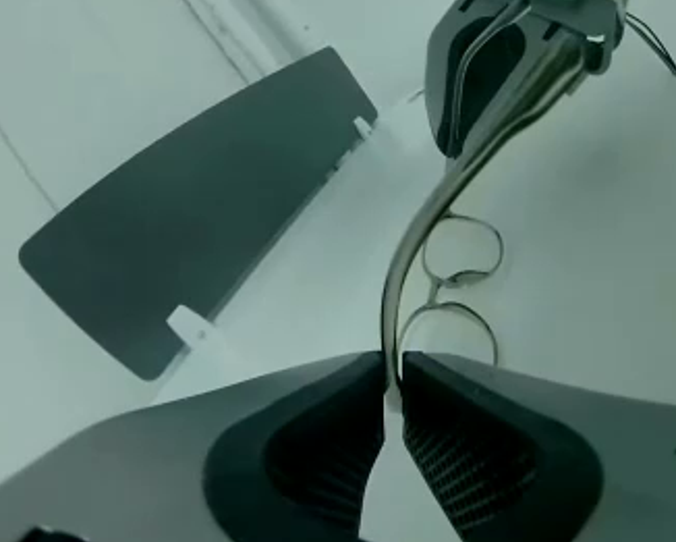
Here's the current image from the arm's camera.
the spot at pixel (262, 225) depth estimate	55.4 centimeters
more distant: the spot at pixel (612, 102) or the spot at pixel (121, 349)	The spot at pixel (121, 349)
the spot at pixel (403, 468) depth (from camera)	15.4 centimeters
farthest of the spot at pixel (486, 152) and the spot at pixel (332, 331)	The spot at pixel (332, 331)
